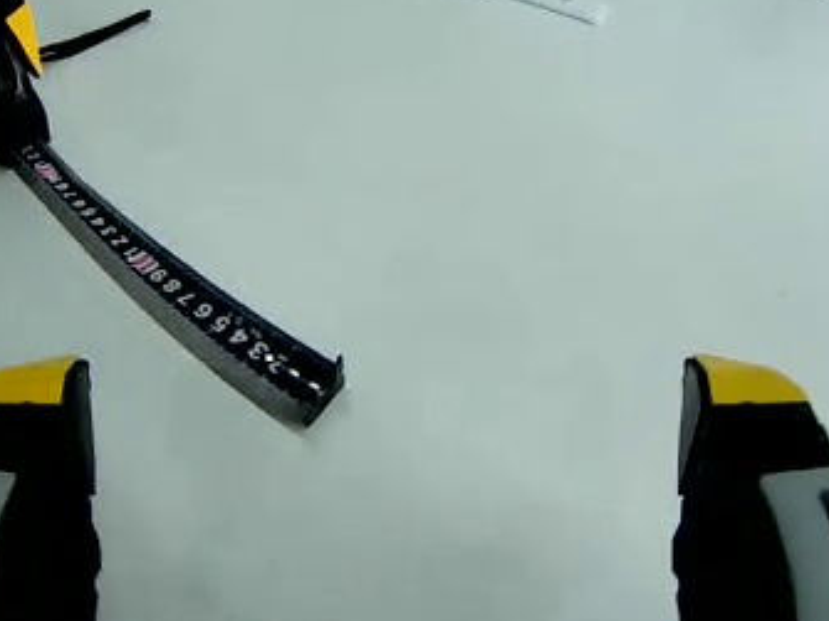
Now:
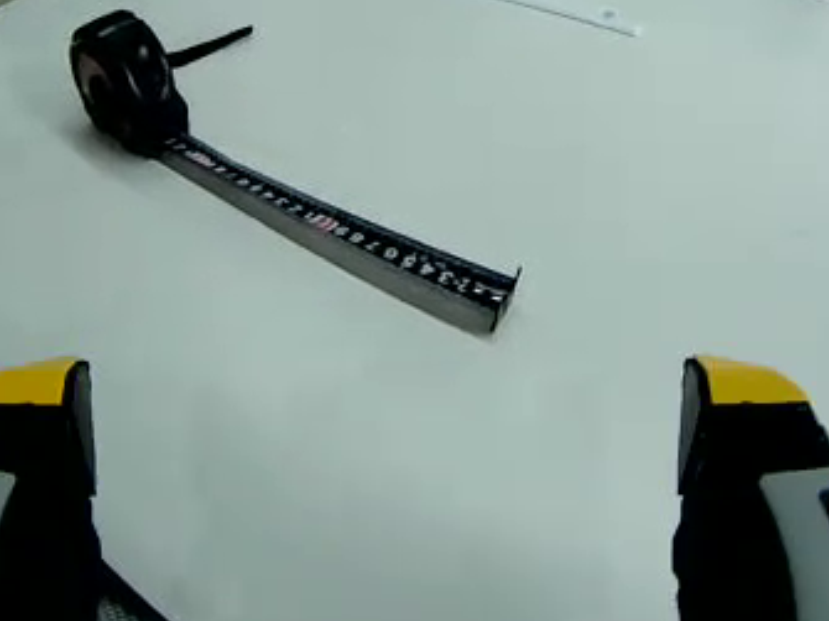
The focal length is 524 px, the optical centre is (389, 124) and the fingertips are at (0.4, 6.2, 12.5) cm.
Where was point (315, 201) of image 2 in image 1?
[142, 234]
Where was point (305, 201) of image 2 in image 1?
[133, 233]
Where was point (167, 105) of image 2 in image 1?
[23, 108]
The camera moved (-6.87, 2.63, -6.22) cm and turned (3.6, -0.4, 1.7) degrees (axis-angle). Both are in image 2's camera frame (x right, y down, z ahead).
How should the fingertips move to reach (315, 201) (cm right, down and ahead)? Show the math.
Match in image 1: (142, 234)
Lens distortion: too large to triangulate
Depth by eye ≈ 27.8 cm
Right of the camera = (x − centre x) × depth / focal length = (315 − 389) × 27.8 / 524 = -3.9 cm
Down from the camera = (y − centre y) × depth / focal length = (201 − 124) × 27.8 / 524 = 4.1 cm
From the fingertips = (right, down, depth) − fingertips = (-3.9, 4.1, 27.8) − (0.4, 6.2, 12.5) = (-4.3, -2.1, 15.3) cm
If I closed now, would that point be between the fingertips? no
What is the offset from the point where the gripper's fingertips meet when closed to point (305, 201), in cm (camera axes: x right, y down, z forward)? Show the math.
Match in image 1: (133, 233)
Lens distortion: too large to triangulate
Depth by eye ≈ 27.8 cm
Right of the camera = (x − centre x) × depth / focal length = (305 − 389) × 27.8 / 524 = -4.5 cm
Down from the camera = (y − centre y) × depth / focal length = (201 − 124) × 27.8 / 524 = 4.1 cm
From the fingertips = (right, down, depth) − fingertips = (-4.5, 4.1, 27.8) − (0.4, 6.2, 12.5) = (-4.9, -2.1, 15.3) cm
If I closed now, would that point be between the fingertips? no
